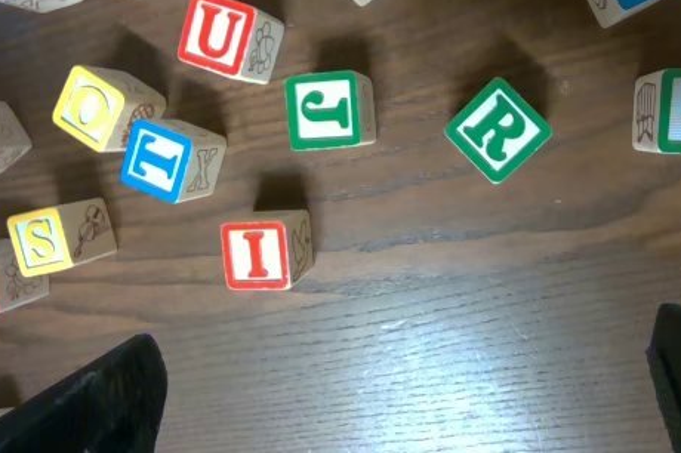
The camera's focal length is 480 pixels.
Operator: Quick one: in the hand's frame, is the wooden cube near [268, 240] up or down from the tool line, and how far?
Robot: Down by 3.5 cm
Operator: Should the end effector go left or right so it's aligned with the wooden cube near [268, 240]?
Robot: Left
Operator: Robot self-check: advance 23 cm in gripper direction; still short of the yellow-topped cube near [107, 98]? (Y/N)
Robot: N
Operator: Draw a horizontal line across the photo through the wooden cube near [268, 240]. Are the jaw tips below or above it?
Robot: Below
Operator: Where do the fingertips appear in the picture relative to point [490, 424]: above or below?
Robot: Above
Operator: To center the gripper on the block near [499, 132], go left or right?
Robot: Right
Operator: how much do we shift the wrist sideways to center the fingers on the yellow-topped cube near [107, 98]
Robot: Left by 12.6 cm
